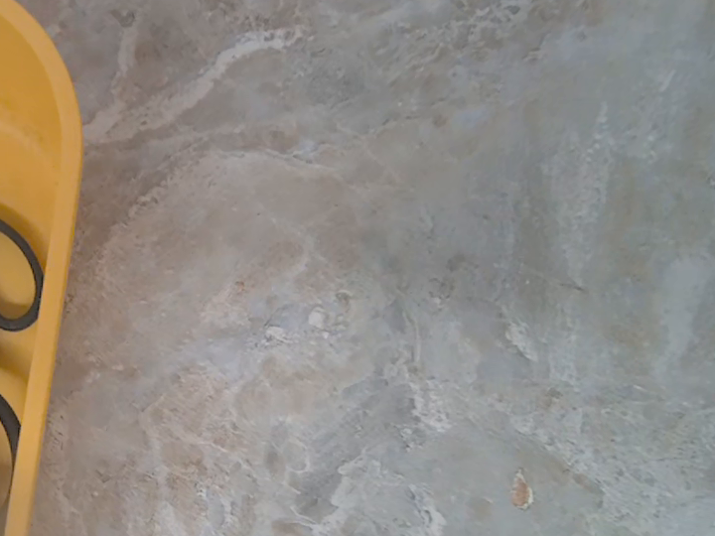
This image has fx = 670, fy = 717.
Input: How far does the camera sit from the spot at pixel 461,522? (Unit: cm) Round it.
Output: 26 cm.
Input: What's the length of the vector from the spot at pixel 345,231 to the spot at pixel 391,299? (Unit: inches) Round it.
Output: 1 in.
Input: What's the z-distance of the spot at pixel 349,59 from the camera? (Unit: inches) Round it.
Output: 11 in.
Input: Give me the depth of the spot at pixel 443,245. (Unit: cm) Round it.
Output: 27 cm.
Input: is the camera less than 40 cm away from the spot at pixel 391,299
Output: Yes.
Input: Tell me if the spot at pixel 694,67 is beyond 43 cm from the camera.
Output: No.
